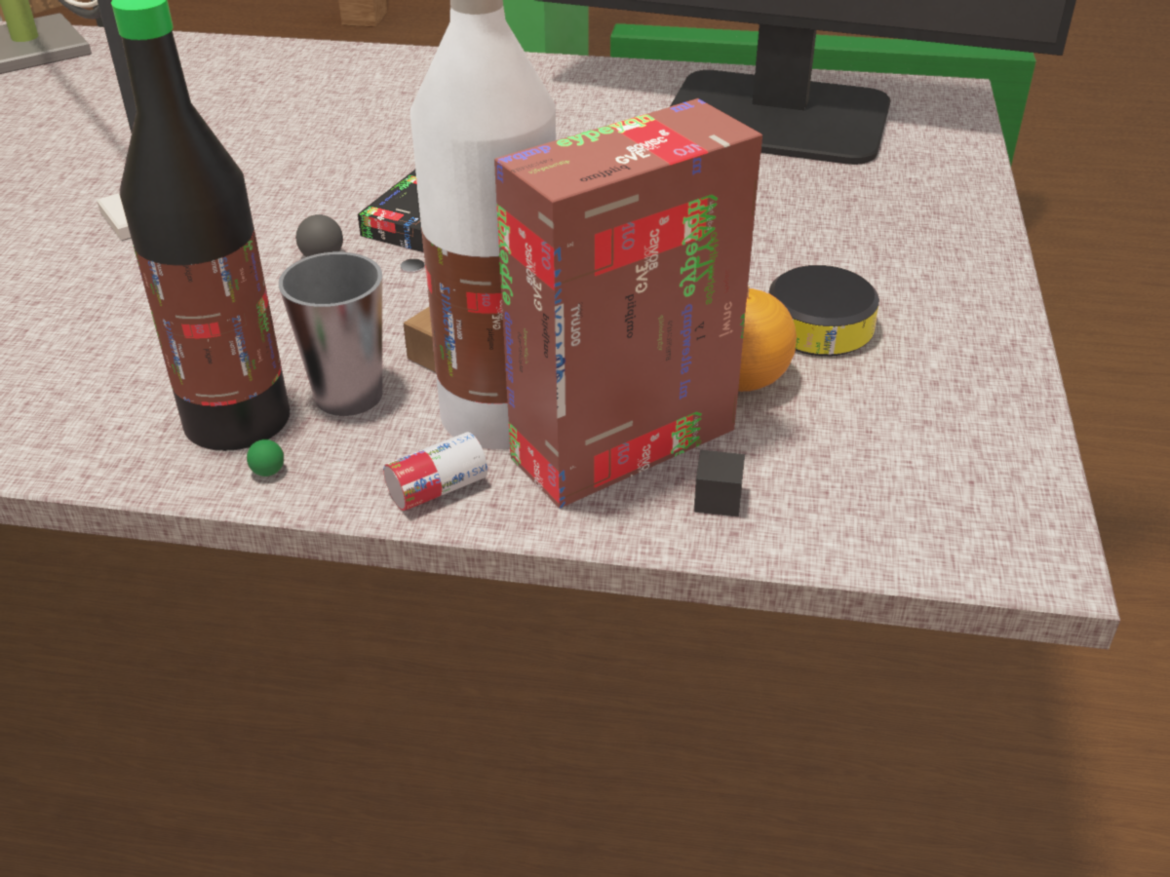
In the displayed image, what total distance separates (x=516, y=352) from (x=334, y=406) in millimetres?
175

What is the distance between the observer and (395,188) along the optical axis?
1102 mm

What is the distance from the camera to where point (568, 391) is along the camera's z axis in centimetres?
74.8

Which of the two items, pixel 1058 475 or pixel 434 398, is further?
pixel 434 398

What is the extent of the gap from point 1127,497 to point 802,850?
86.7 centimetres

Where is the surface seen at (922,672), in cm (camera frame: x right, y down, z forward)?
(45.9, 31.9, 165.8)

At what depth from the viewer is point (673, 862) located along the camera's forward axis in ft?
4.715

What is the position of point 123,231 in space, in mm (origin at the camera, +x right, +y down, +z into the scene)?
(-406, -182, 1072)

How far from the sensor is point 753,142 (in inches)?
28.49

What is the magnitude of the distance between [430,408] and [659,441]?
17.6cm

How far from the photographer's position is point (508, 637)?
1709mm

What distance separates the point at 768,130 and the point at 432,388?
1.684 feet

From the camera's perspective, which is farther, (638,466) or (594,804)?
(594,804)

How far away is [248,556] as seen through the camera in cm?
183.5

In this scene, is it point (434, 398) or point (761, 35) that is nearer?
point (434, 398)

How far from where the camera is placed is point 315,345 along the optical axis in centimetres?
83.7

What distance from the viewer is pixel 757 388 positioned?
2.899 ft
